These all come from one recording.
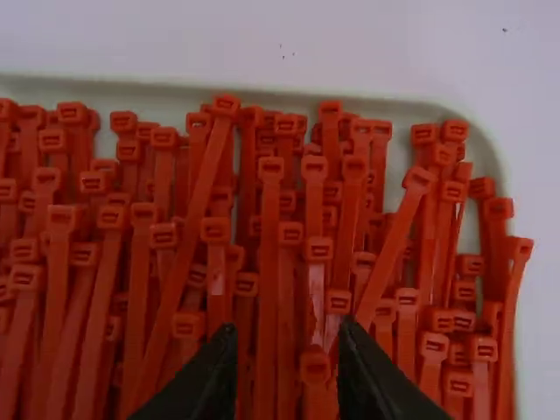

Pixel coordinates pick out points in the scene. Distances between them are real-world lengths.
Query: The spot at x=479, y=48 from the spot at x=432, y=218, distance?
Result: 0.093 metres.
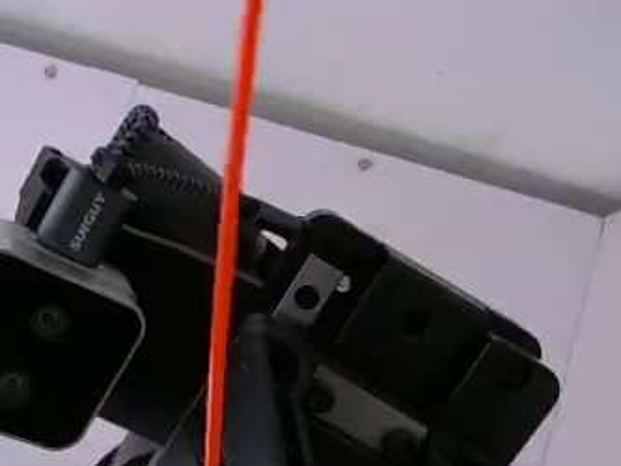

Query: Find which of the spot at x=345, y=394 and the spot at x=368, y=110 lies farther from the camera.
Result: The spot at x=368, y=110.
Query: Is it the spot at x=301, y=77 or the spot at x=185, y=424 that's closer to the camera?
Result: The spot at x=185, y=424.
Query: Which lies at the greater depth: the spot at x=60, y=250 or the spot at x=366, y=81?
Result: The spot at x=366, y=81.
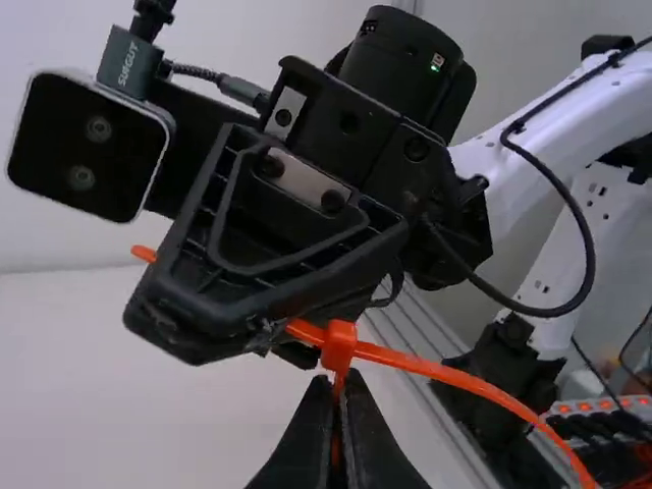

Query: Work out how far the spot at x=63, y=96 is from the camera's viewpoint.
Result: 0.130 metres.
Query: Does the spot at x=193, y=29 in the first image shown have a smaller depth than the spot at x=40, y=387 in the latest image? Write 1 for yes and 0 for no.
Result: 1
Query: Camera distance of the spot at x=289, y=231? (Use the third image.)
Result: 0.126 metres.
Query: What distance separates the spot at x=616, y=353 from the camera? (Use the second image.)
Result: 0.814 metres.
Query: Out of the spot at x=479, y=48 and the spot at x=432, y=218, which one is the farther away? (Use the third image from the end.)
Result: The spot at x=479, y=48.
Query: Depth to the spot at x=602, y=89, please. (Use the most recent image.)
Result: 0.288 metres.
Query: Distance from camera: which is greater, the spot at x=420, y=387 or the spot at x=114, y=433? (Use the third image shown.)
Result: The spot at x=420, y=387.
